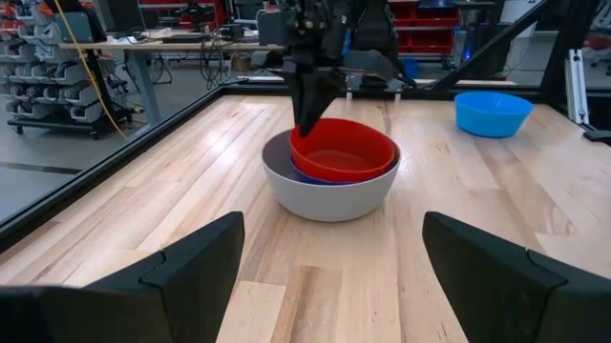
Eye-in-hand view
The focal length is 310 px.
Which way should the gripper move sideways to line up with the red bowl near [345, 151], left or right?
right

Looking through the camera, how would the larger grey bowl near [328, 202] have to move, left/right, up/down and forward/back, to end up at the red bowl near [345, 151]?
2.6cm right, then 5.7cm up, then 8.5cm forward

